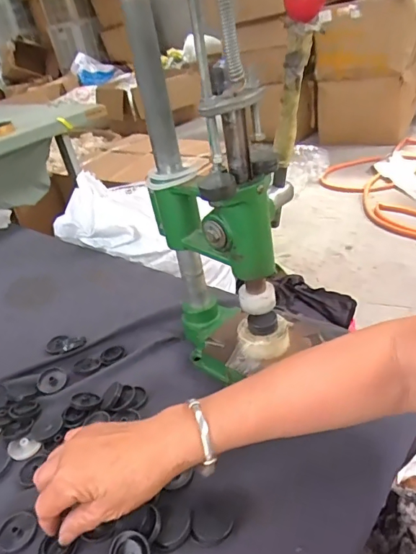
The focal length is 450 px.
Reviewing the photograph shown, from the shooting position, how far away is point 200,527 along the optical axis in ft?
1.219

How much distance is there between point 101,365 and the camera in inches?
22.35

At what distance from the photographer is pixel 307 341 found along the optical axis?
504 millimetres

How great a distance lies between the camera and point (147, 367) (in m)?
0.553

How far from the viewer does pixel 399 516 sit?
42.9cm

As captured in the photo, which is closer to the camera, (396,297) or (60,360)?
(60,360)

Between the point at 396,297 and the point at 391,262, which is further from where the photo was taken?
the point at 391,262

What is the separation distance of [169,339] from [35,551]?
0.268 m

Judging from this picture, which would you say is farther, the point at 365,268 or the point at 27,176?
the point at 365,268

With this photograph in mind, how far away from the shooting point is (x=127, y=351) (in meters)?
0.581

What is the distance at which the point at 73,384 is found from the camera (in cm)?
54.2

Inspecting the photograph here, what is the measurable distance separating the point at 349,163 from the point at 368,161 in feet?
0.313

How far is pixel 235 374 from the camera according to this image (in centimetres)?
48.8

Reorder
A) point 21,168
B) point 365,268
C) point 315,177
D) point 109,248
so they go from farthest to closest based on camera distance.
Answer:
point 315,177, point 365,268, point 21,168, point 109,248

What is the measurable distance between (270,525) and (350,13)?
2622 millimetres

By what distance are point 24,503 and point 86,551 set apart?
0.084m

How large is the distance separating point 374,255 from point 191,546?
138.1 centimetres

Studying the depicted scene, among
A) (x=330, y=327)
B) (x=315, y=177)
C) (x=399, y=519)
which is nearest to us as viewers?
(x=399, y=519)

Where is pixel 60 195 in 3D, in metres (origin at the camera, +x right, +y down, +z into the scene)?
(-0.615, -0.341, 1.897)

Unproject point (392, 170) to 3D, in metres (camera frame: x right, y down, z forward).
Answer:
(0.894, -0.517, 2.147)

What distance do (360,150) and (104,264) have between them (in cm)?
196.1

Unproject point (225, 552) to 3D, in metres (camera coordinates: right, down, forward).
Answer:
(0.014, 0.216, 0.354)

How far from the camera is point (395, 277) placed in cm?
145.5
